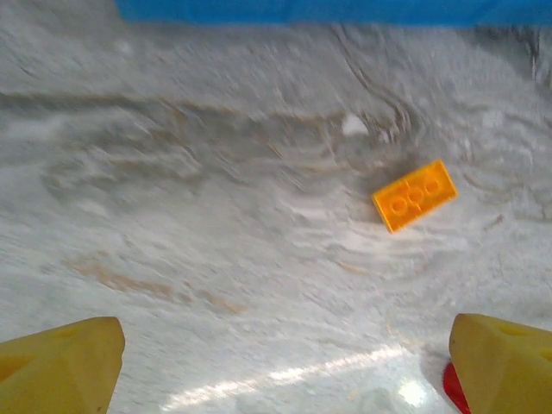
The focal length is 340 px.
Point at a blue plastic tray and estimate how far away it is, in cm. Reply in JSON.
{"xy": [200, 12], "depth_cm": 22.0}
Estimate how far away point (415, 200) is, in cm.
25.3
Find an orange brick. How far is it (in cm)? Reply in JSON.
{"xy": [403, 202], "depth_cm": 25.0}
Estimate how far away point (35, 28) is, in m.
0.230
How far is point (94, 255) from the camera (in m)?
0.225
